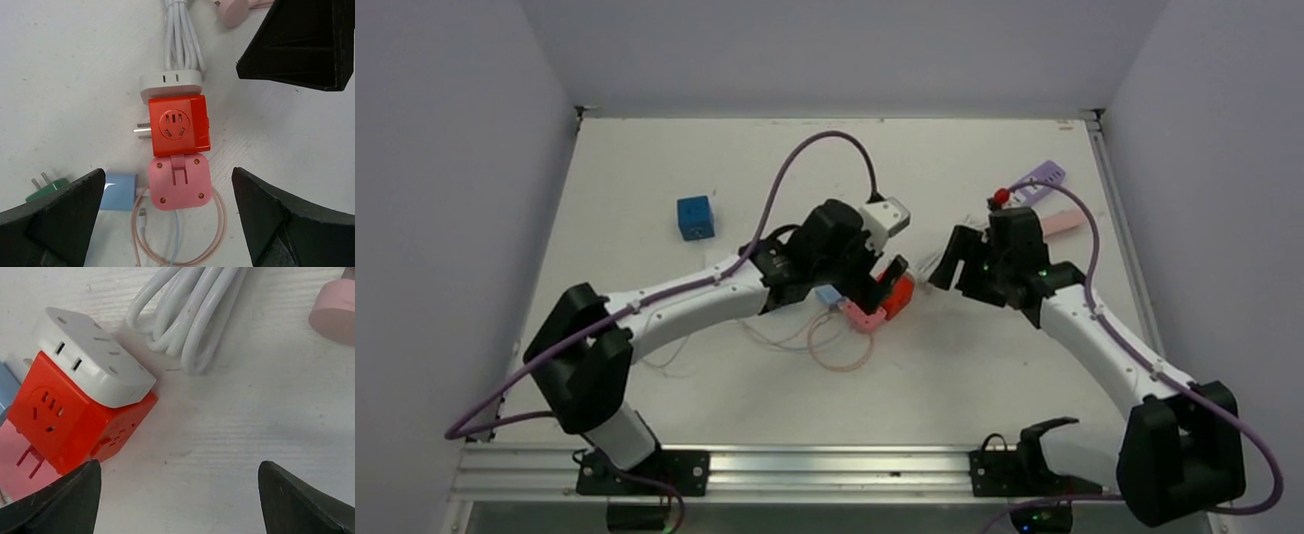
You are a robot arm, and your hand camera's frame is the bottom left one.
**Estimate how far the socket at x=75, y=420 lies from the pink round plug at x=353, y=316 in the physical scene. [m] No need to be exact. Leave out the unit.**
0.15

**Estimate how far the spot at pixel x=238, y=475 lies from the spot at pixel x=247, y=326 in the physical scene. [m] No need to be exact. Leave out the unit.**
0.09

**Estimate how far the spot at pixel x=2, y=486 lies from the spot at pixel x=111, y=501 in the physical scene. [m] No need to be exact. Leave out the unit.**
0.08

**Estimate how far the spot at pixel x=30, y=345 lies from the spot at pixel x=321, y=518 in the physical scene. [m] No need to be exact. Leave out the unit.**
0.26

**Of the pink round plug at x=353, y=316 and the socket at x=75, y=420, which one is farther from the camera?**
socket

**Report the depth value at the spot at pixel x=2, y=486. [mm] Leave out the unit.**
252

